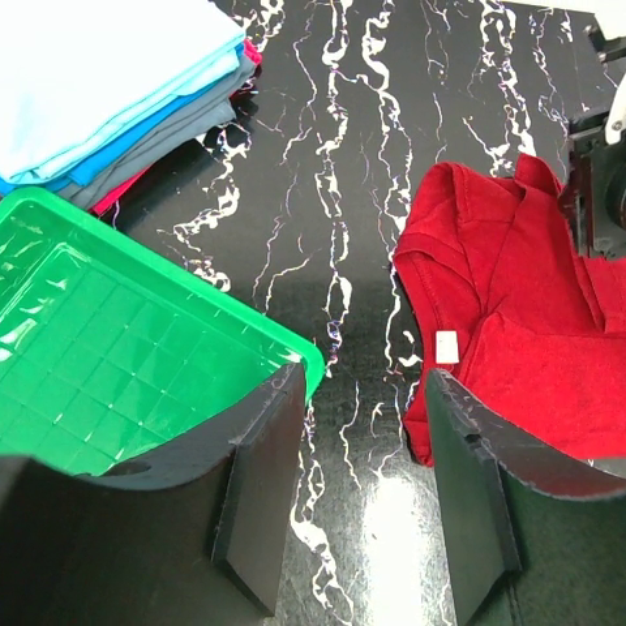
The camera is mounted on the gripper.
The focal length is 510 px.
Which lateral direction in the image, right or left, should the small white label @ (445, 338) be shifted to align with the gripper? Left
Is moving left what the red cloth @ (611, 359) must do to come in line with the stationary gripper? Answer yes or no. Yes
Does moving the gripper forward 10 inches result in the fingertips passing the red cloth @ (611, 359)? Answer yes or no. Yes
